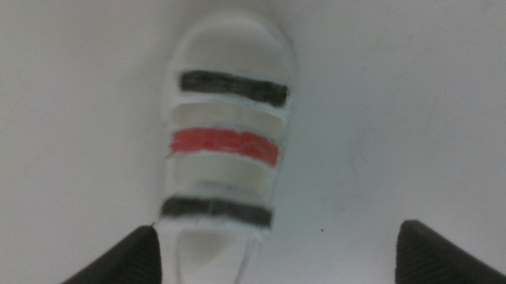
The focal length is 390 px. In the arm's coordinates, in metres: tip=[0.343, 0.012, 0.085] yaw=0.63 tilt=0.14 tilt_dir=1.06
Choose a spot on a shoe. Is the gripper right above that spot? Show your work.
Shoe: pixel (226, 148)
Where the gripper would land: (262, 205)
Error right in the image ≈ -0.013 m
Error up in the image ≈ 0.023 m
Image right, in the arm's axes = (cos(yaw), sin(yaw)) = (cos(0.63), sin(0.63)) = (0.808, 0.589)
Image up, in the arm's axes = (-sin(yaw), cos(yaw)) = (-0.589, 0.808)
Move = error right · image right + error up · image up = -0.013 · (0.808, 0.589) + 0.023 · (-0.589, 0.808) = (-0.024, 0.011) m
New position = tip + move = (0.343, 0.012) + (-0.024, 0.011) = (0.319, 0.023) m
Length of the move = √((-0.024)² + 0.011²) = 0.026 m
Lined up (within 0.02 m)? 0.026 ≥ 0.02, so no
